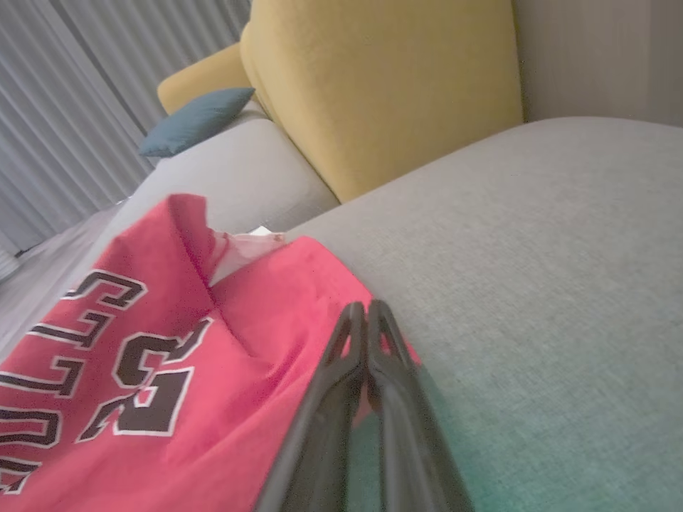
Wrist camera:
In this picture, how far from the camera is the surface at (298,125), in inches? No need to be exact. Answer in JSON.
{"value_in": 27}

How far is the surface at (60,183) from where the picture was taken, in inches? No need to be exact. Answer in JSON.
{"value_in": 131}

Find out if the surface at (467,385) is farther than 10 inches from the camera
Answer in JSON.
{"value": false}

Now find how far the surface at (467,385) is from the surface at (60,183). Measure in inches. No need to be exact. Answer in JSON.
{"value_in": 165}

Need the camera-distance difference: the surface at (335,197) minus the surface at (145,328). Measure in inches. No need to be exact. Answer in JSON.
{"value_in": 16}

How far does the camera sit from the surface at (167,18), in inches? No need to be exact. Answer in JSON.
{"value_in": 121}

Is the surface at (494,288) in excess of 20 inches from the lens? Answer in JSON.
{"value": false}

